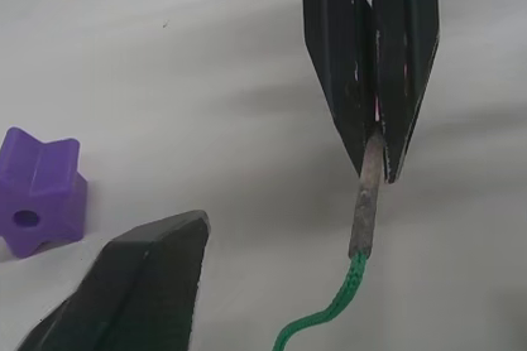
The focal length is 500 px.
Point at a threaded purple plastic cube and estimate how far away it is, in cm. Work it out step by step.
Location: (28, 201)
Edges: (12, 251), (58, 142)
Size in the image = √((58 - 12)² + (251 - 142)²) = 118 px
Actual size ≈ 3.9 cm
Distance = focal length · actual size / size in the image = 500 · 3.9 / 118 = 16.5 cm
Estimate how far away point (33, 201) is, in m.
0.153
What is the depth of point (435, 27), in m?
0.118
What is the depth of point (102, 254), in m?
0.074
